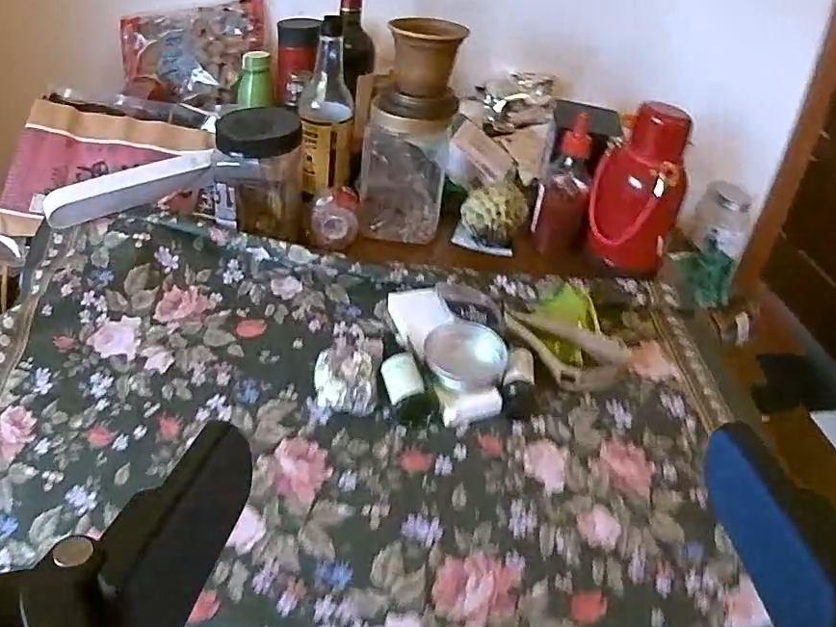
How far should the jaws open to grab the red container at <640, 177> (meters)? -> About 0.102 meters across.
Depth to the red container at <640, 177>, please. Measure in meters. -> Maybe 0.612 meters.
